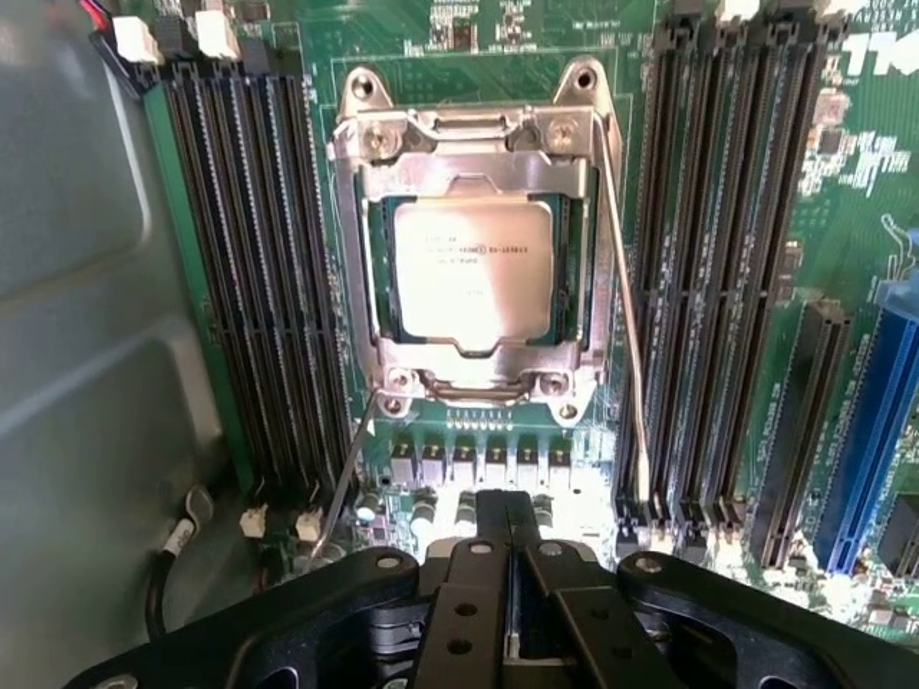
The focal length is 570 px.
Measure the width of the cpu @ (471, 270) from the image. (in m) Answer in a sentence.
The width of the cpu @ (471, 270) is 0.045 m.
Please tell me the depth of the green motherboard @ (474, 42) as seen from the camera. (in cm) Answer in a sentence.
From where the picture was taken, the green motherboard @ (474, 42) is about 13.9 cm away.
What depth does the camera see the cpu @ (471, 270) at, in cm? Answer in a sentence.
The cpu @ (471, 270) appears at a camera distance of 15.6 cm.
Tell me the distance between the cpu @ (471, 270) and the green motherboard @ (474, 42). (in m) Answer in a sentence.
The estimated distance from the green motherboard @ (474, 42) to the cpu @ (471, 270) is 0.057 m.
